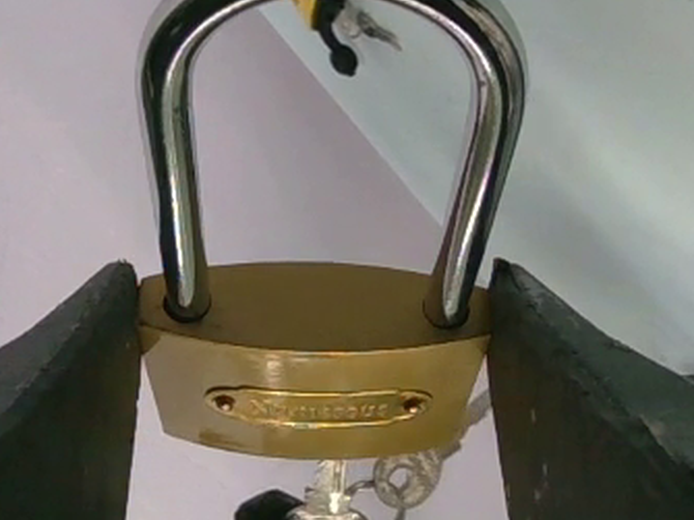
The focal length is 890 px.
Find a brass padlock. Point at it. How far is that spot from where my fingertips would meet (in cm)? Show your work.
Where the fingertips would meet: at (320, 286), depth ≈ 14.9 cm
Brass padlock: at (313, 365), depth ≈ 14.3 cm
Ahead = object depth - fingertip depth = 14.3 - 14.9 = -0.6 cm
Right of the fingertips ≈ -0.1 cm
Down from the fingertips ≈ 1.2 cm
Straight-line distance = sqrt(ahead^2 + right^2 + down^2) = sqrt((-0.6)^2 + (-0.1)^2 + 1.2^2) = 1.3 cm
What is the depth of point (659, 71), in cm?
41.4
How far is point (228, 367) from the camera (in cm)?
14.5
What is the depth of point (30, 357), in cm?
10.2
